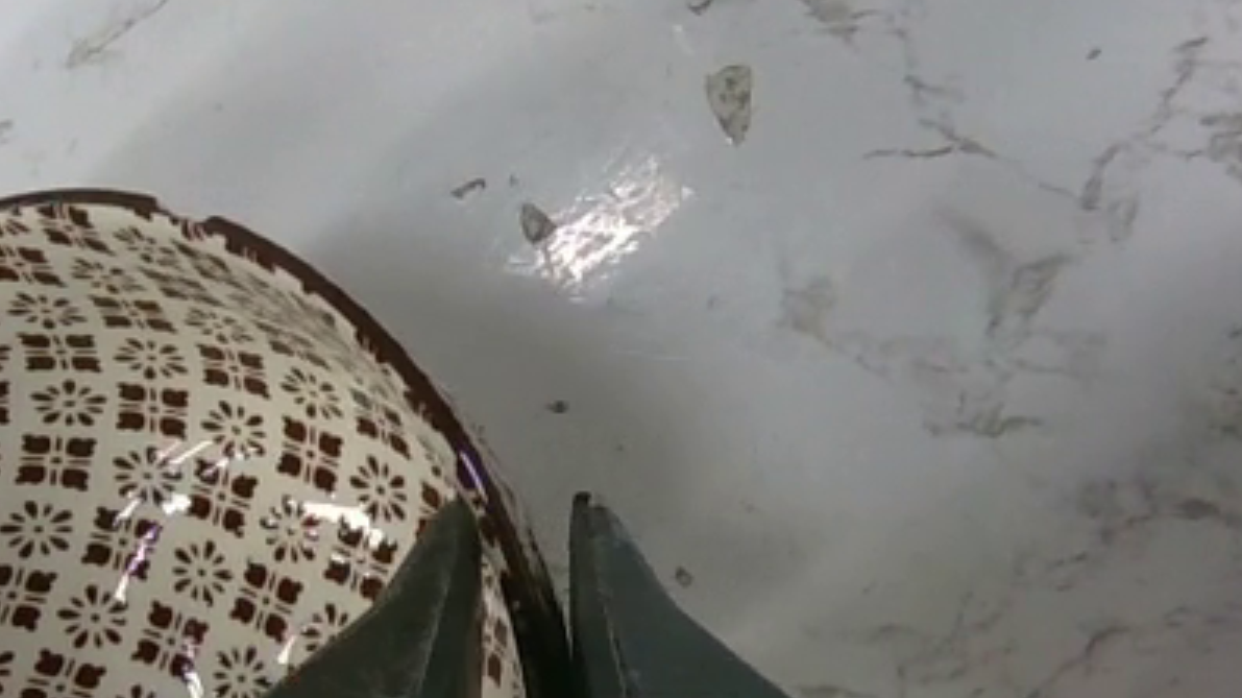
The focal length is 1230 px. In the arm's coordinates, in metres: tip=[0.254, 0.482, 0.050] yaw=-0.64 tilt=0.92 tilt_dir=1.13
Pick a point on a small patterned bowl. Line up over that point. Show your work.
Small patterned bowl: at (89, 458)
Where the gripper would land: (585, 511)
Error right in the picture: about -0.070 m
Error up in the picture: about 0.008 m
Picture right, in the arm's axes = (cos(yaw), sin(yaw)) = (cos(-0.64), sin(-0.64)) = (0.802, -0.597)
Picture up, in the arm's axes = (-sin(yaw), cos(yaw)) = (0.597, 0.802)
Move = error right * picture right + error up * picture up = -0.070 * (0.802, -0.597) + 0.008 * (0.597, 0.802) = (-0.051, 0.048) m
New position = tip + move = (0.254, 0.482) + (-0.051, 0.048) = (0.203, 0.530) m
Length of the move = sqrt((-0.051)^2 + 0.048^2) = 0.070 m
Lined up to begin with (within 0.02 m)? 0.070 >= 0.02, so no
